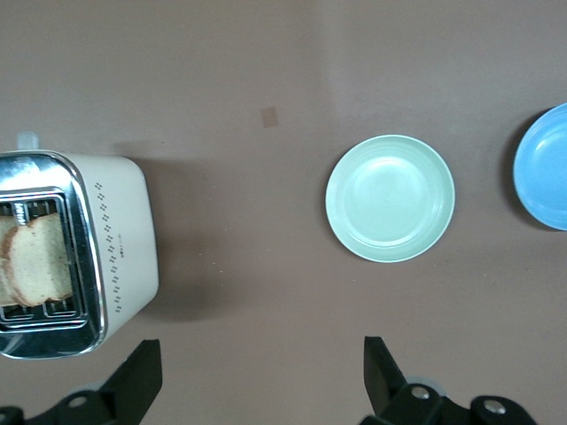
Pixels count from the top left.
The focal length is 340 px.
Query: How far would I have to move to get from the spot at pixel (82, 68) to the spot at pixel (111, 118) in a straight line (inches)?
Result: Straight line: 3.4 in.
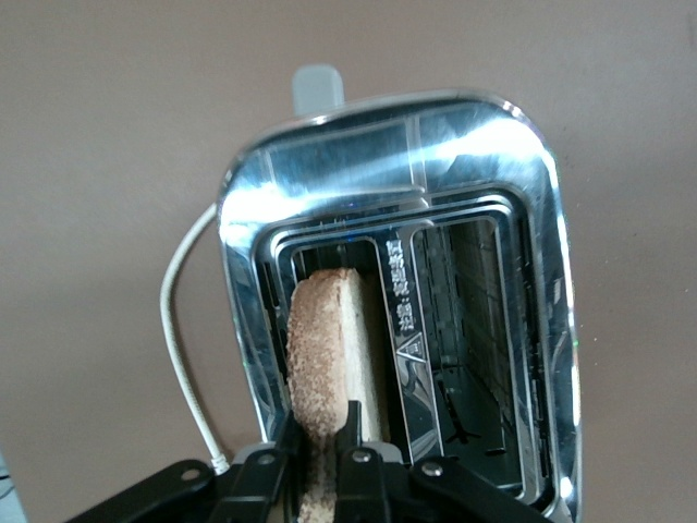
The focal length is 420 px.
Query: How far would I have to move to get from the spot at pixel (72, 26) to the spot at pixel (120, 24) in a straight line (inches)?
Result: Straight line: 1.5 in.
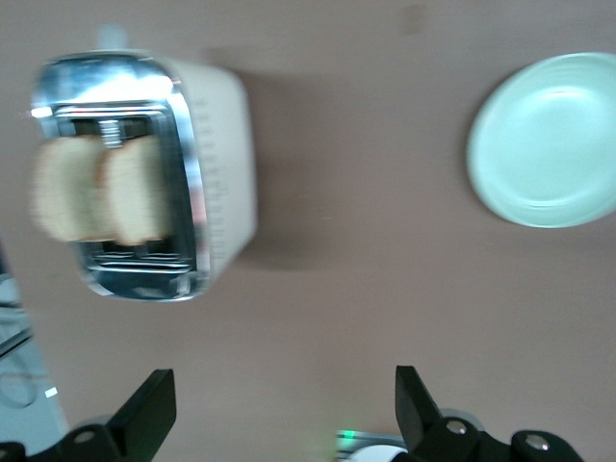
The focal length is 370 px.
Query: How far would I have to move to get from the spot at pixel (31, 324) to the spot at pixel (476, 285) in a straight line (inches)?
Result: Straight line: 31.0 in.
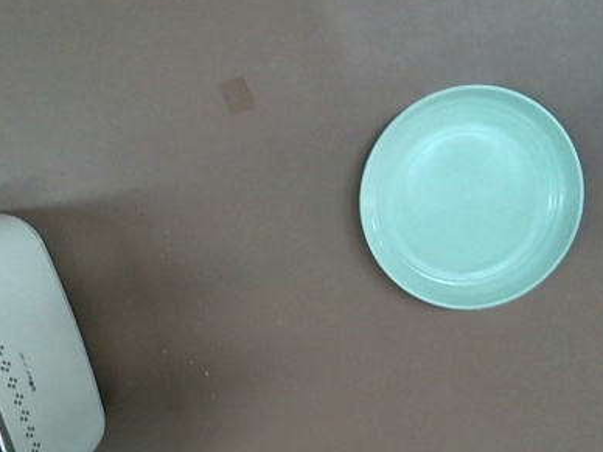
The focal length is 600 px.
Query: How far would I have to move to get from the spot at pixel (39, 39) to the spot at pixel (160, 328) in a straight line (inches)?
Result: Straight line: 11.2 in.
